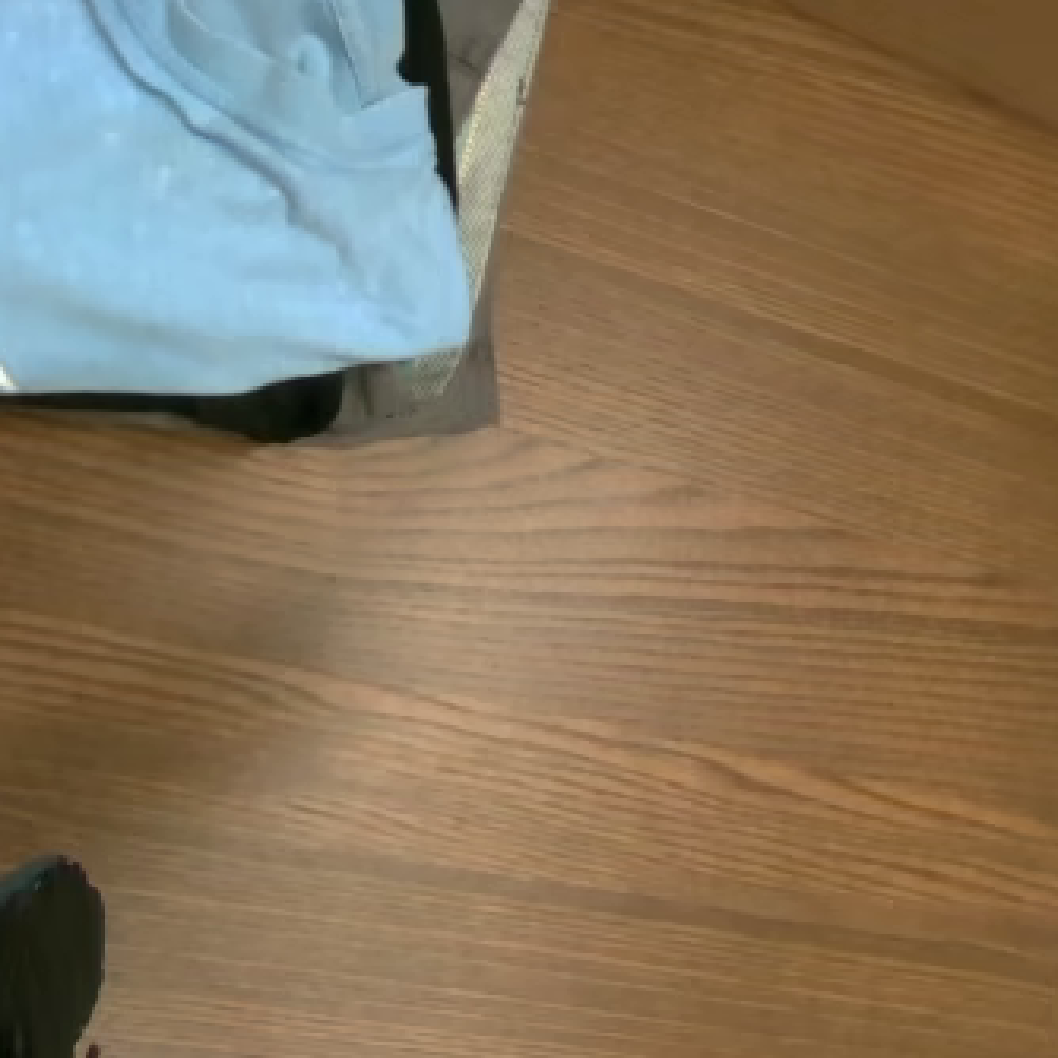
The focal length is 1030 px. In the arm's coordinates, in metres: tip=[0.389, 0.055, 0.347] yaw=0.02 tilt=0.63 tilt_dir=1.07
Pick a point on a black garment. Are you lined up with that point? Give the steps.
Black garment: at (277, 413)
Spot straight below the gripper: (298, 691)
Gap right in the picture ~ -0.016 m
Gap up in the picture ~ 0.105 m
Picture right, in the arm's axes = (cos(yaw), sin(yaw)) = (cos(0.02), sin(0.02)) = (1.000, 0.020)
Picture up, in the arm's axes = (-sin(yaw), cos(yaw)) = (-0.020, 1.000)
Move = gap right * picture right + gap up * picture up = -0.016 * (1.000, 0.020) + 0.105 * (-0.020, 1.000) = (-0.018, 0.105) m
New position = tip + move = (0.389, 0.055) + (-0.018, 0.105) = (0.371, 0.160) m
Distance to move = sqrt((-0.018)**2 + 0.105**2) = 0.107 m
Lined up (within 0.02 m)? 0.107 >= 0.02, so no
